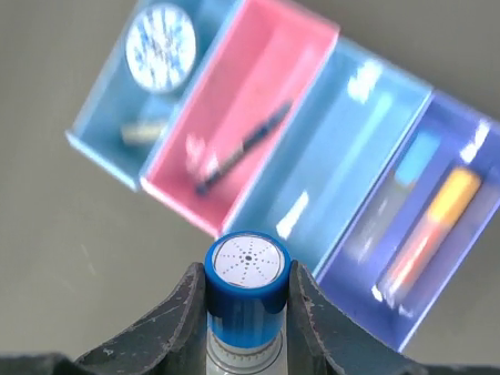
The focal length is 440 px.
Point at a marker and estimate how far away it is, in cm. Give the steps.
Position in the image: (460, 185)
Endpoints: (383, 300), (470, 171)
Size in pixels = √((470 − 383)² + (300 − 171)²) = 156 px
True size ≈ 12.2 cm
Depth = focal length × true size / size in pixels = 440 × 12.2 / 156 = 34.4 cm
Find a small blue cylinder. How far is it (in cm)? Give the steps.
Position in the image: (246, 263)
Endpoints: (247, 231), (247, 347)
Size in pixels = 347 − 231 = 116 px
True size ≈ 3.9 cm
Depth = focal length × true size / size in pixels = 440 × 3.9 / 116 = 14.8 cm
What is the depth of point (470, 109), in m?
0.345
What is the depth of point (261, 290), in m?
0.129
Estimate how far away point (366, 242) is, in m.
0.358
